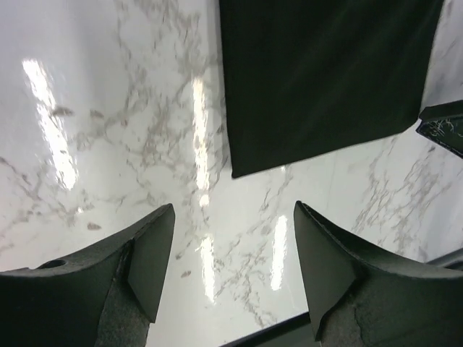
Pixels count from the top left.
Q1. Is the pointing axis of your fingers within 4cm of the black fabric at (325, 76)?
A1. No

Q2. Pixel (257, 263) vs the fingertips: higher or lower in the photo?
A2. Lower

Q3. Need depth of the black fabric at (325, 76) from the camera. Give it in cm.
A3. 23.6cm

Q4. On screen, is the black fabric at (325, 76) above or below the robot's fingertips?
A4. Above

